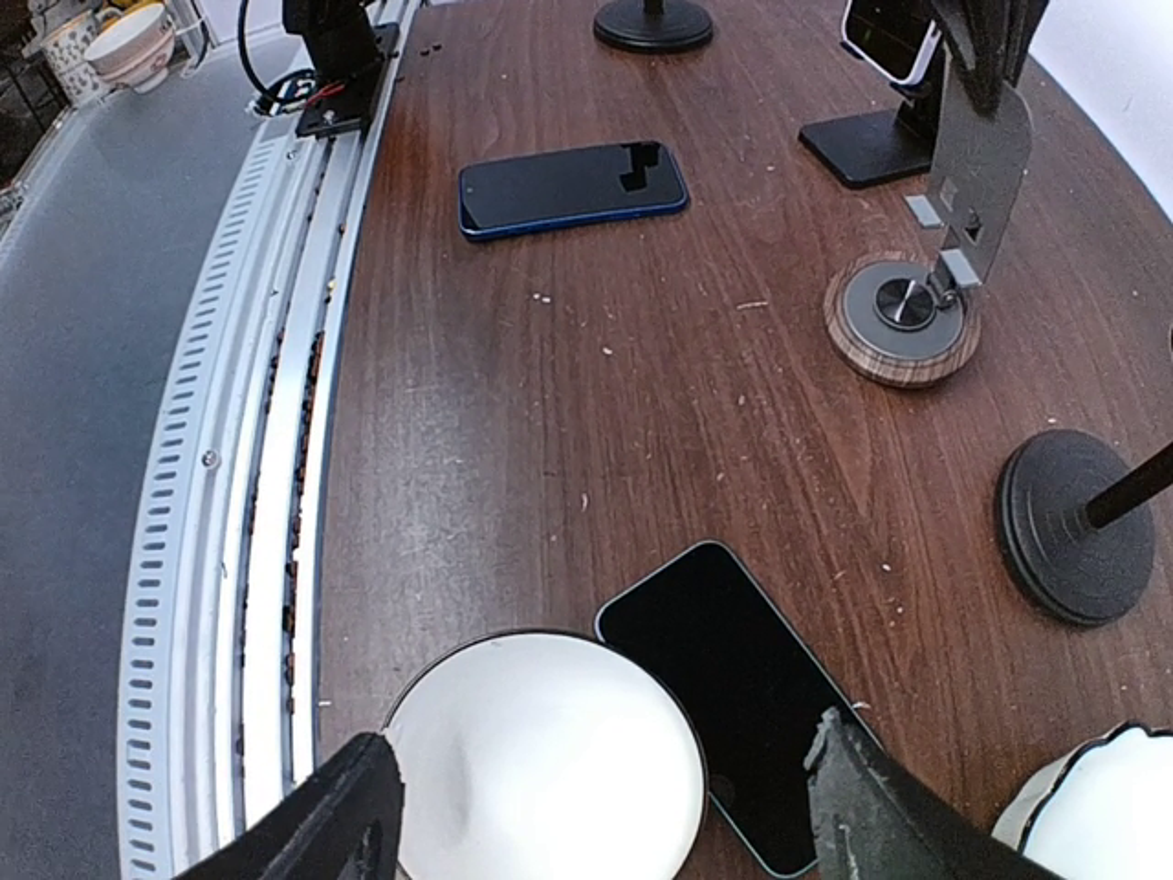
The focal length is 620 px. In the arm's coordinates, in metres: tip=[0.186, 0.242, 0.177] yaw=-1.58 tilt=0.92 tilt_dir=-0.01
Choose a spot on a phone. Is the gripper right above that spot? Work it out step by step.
Phone: pixel (616, 182)
Going straight down, the gripper lands at: (610, 760)
Offset right in the image ≈ 0.013 m
Offset up in the image ≈ 0.336 m
Image right, in the arm's axes = (cos(yaw), sin(yaw)) = (cos(-1.58), sin(-1.58)) = (-0.009, -1.000)
Image up, in the arm's axes = (-sin(yaw), cos(yaw)) = (1.000, -0.009)
Move = offset right × image right + offset up × image up = 0.013 × (-0.009, -1.000) + 0.336 × (1.000, -0.009) = (0.336, -0.016) m
Target = tip + move = (0.186, 0.242) + (0.336, -0.016) = (0.522, 0.226) m
Distance to move = √(0.336² + (-0.016)²) = 0.336 m
Lined up (within 0.02 m)? 0.336 ≥ 0.02, so no
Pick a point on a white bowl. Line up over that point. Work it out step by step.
White bowl: pixel (552, 761)
Going straight down, the gripper lands at: (610, 760)
Offset right in the image ≈ -0.018 m
Offset up in the image ≈ 0.000 m
Image right, in the arm's axes = (cos(yaw), sin(yaw)) = (cos(-1.58), sin(-1.58)) = (-0.009, -1.000)
Image up, in the arm's axes = (-sin(yaw), cos(yaw)) = (1.000, -0.009)
Move = offset right × image right + offset up × image up = -0.018 × (-0.009, -1.000) + 0.000 × (1.000, -0.009) = (0.000, 0.018) m
Target = tip + move = (0.186, 0.242) + (0.000, 0.018) = (0.186, 0.260) m
Distance to move = √(0.000² + 0.018²) = 0.018 m
Lined up already (within 0.02 m)? 0.018 < 0.02, so yes
